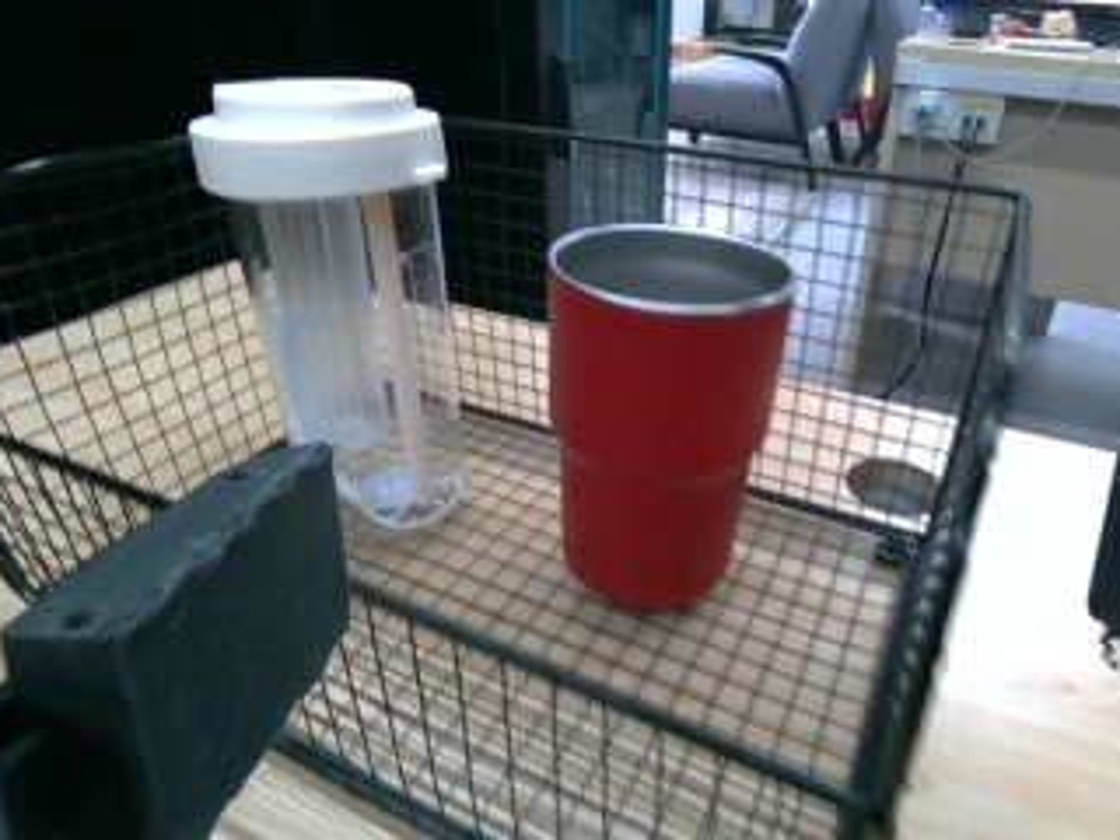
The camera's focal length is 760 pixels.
How far does the red cup at (666, 421) lie from the point of view of this shot?
24.1 cm
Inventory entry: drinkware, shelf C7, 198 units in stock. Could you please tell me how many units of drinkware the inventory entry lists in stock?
The entry lists 198 units in stock.
Estimate the real-world distance between the tumbler at (341, 299) and the red cup at (666, 421).
12.8 cm
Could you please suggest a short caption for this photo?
Red cup beside a clear, white-lidded container
How long is the red cup at (666, 421)?
14.6 cm
Before the grasp: does the red cup at (666, 421) fit within a 5 cm grip aperture? Reply YES or NO.
NO
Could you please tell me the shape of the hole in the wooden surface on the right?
The hole is round.
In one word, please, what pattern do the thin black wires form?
Grid
